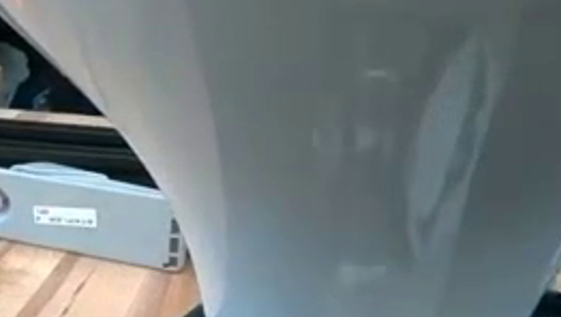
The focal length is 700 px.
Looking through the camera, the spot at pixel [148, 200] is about 33 centimeters away.
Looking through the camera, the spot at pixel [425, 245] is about 6 centimeters away.
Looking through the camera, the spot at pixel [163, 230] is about 33 centimeters away.
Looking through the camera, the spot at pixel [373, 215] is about 6 centimeters away.
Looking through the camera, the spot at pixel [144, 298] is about 30 centimeters away.
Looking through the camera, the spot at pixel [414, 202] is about 6 centimeters away.
